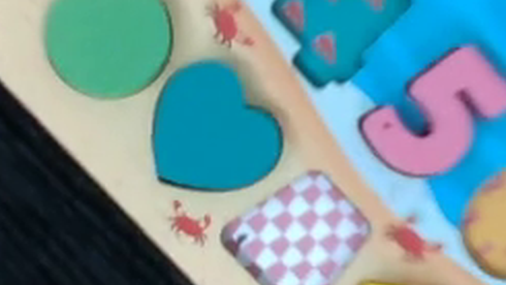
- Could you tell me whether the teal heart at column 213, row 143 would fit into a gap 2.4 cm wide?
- No
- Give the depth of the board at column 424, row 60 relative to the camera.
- 35.3 cm
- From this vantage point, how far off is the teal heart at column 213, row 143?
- 34.4 cm
